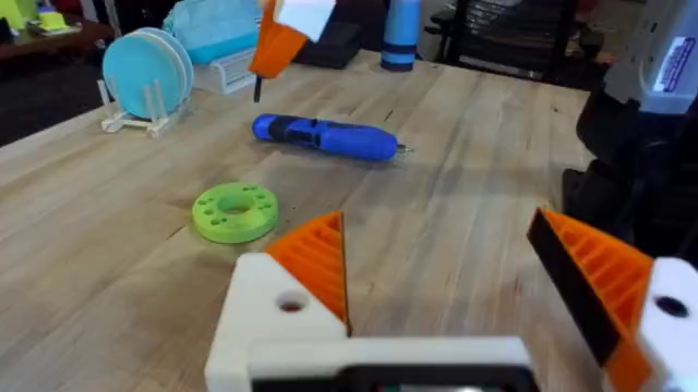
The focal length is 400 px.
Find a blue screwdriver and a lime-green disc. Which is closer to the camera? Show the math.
Blue screwdriver: at (362, 142), depth ~ 53.1 cm
Lime-green disc: at (236, 207), depth ~ 44.9 cm
Compare the depths: 44.9 < 53.1
Closer: lime-green disc
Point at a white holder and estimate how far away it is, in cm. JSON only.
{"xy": [117, 120], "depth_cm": 58.5}
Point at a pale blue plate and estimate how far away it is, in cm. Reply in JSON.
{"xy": [139, 63], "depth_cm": 57.0}
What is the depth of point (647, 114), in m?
0.36
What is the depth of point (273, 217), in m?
0.42
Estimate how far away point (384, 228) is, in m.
0.44
